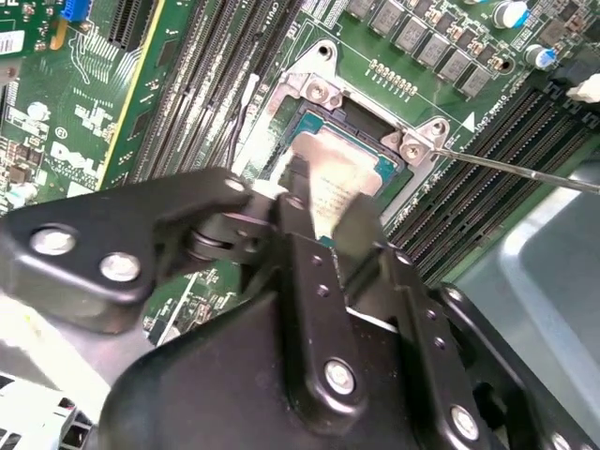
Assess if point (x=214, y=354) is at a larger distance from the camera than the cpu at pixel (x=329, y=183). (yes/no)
No
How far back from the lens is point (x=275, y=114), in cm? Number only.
15.3
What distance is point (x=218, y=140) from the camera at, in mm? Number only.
159
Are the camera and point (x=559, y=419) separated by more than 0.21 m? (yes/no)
No
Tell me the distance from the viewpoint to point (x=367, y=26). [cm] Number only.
13.6
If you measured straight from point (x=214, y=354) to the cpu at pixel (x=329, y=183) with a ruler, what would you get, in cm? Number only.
11.0
